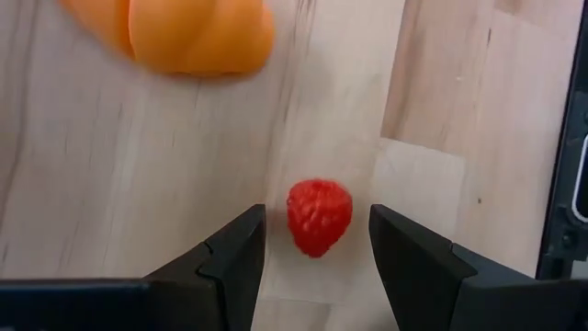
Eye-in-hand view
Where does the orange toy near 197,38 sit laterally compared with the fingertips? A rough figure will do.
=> It comes to 38 millimetres left.
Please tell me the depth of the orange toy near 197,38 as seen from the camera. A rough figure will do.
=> Around 83 millimetres.
